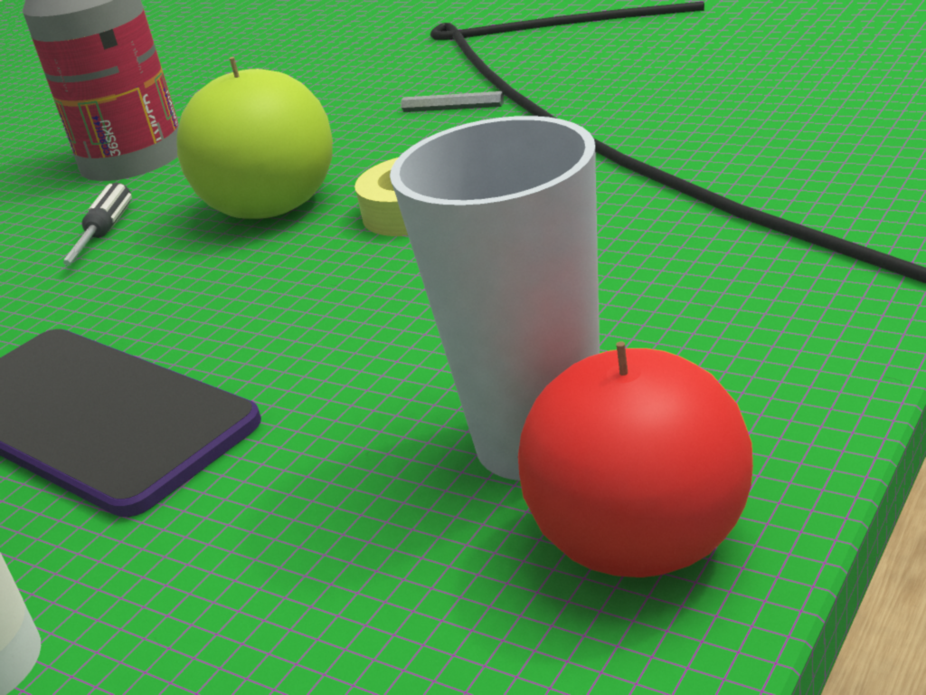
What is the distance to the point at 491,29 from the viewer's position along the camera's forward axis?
0.85 m

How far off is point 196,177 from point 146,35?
0.476ft

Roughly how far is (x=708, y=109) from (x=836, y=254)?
18.1cm

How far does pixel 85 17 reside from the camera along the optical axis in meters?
0.69

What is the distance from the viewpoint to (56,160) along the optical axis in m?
0.78

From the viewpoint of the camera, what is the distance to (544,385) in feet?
1.32

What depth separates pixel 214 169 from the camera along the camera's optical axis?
611mm

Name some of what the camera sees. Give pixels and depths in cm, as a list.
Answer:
- phone (112, 421): 49.1 cm

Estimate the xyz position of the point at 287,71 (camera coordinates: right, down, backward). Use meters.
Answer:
(-0.122, -0.191, -0.855)

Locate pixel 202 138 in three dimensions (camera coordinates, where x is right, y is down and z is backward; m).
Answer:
(-0.129, -0.103, -0.609)

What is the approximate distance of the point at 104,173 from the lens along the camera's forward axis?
73.4 centimetres

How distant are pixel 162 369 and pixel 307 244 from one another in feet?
0.41

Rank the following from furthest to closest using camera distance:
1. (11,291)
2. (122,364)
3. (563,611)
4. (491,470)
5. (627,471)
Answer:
(11,291) > (122,364) > (491,470) > (563,611) > (627,471)

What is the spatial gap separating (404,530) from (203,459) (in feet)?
0.31

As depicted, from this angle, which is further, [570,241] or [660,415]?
[570,241]

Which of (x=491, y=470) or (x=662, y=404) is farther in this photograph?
(x=491, y=470)

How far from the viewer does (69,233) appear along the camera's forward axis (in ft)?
2.23

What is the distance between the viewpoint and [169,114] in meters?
0.74
